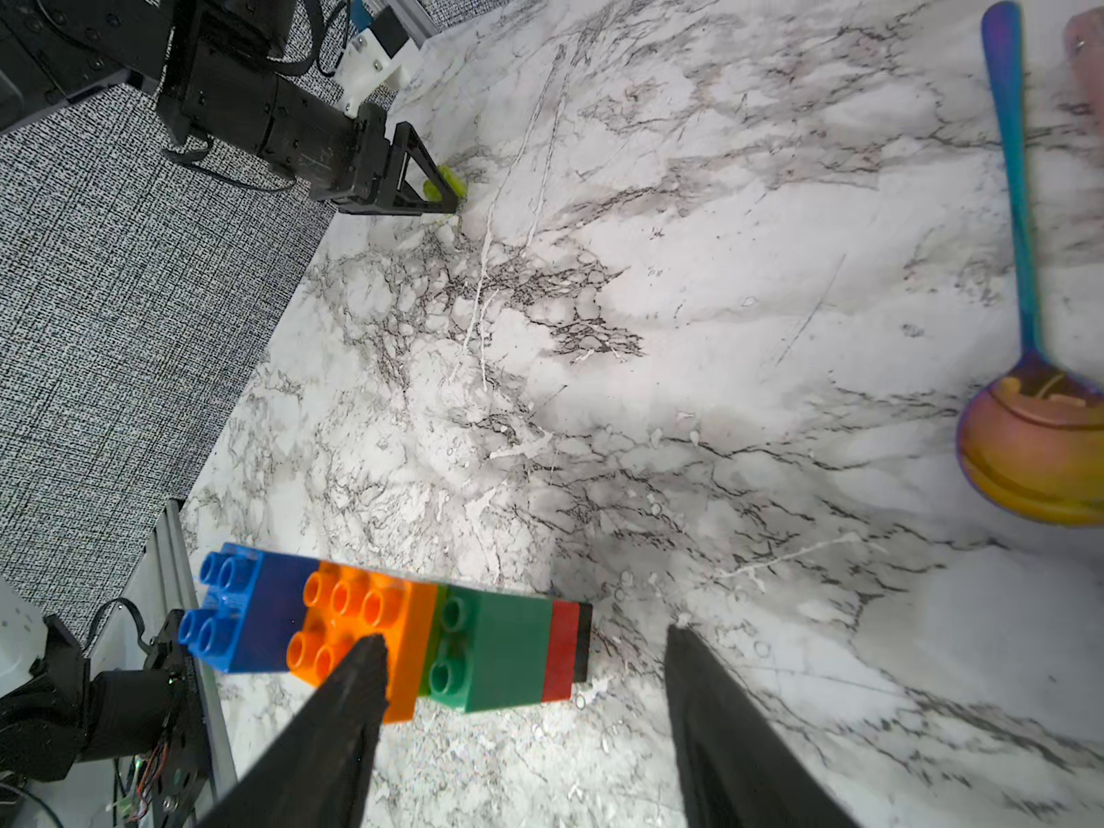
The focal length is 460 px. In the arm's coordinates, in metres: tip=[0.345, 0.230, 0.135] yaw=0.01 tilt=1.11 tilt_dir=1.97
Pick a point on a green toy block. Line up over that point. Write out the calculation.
Green toy block: pixel (491, 645)
Where the gripper would land: (717, 675)
Gap right in the image ≈ -0.040 m
Gap up in the image ≈ 0.007 m
Image right, in the arm's axes = (cos(yaw), sin(yaw)) = (cos(0.01), sin(0.01)) = (1.000, 0.010)
Image up, in the arm's axes = (-sin(yaw), cos(yaw)) = (-0.010, 1.000)
Move = gap right * image right + gap up * image up = -0.040 * (1.000, 0.010) + 0.007 * (-0.010, 1.000) = (-0.040, 0.007) m
Goal = tip + move = (0.345, 0.230) + (-0.040, 0.007) = (0.305, 0.237) m
Distance to move = sqrt((-0.040)^2 + 0.007^2) = 0.041 m
Already lined up (within 0.02 m)? 0.041 >= 0.02, so no
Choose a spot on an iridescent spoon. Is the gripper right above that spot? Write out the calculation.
Iridescent spoon: pixel (1022, 288)
Where the gripper would land: (717, 675)
Gap right in the image ≈ 0.130 m
Gap up in the image ≈ 0.111 m
Image right, in the arm's axes = (cos(yaw), sin(yaw)) = (cos(0.01), sin(0.01)) = (1.000, 0.010)
Image up, in the arm's axes = (-sin(yaw), cos(yaw)) = (-0.010, 1.000)
Move = gap right * image right + gap up * image up = 0.130 * (1.000, 0.010) + 0.111 * (-0.010, 1.000) = (0.129, 0.112) m
Goal = tip + move = (0.345, 0.230) + (0.129, 0.112) = (0.474, 0.342) m
Distance to move = sqrt(0.129^2 + 0.112^2) = 0.171 m
Lined up (within 0.02 m)? 0.171 >= 0.02, so no
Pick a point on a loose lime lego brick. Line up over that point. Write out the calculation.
Loose lime lego brick: pixel (432, 191)
Where the gripper would land: (717, 675)
Gap right in the image ≈ -0.166 m
Gap up in the image ≈ 0.355 m
Image right, in the arm's axes = (cos(yaw), sin(yaw)) = (cos(0.01), sin(0.01)) = (1.000, 0.010)
Image up, in the arm's axes = (-sin(yaw), cos(yaw)) = (-0.010, 1.000)
Move = gap right * image right + gap up * image up = -0.166 * (1.000, 0.010) + 0.355 * (-0.010, 1.000) = (-0.170, 0.353) m
Goal = tip + move = (0.345, 0.230) + (-0.170, 0.353) = (0.175, 0.583) m
Distance to move = sqrt((-0.170)^2 + 0.353^2) = 0.392 m
Already lined up (within 0.02 m)? 0.392 >= 0.02, so no
